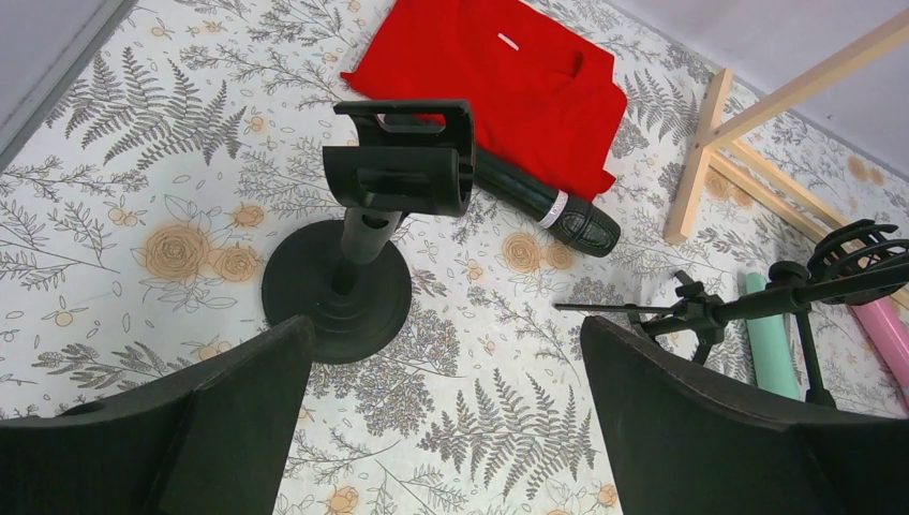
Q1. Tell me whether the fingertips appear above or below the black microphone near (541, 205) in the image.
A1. Below.

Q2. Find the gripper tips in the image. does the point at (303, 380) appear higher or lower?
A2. Lower.

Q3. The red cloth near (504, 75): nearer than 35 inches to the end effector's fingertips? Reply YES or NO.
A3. YES.

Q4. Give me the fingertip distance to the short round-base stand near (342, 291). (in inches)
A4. 8.1

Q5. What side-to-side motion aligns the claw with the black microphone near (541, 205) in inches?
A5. right: 3.0

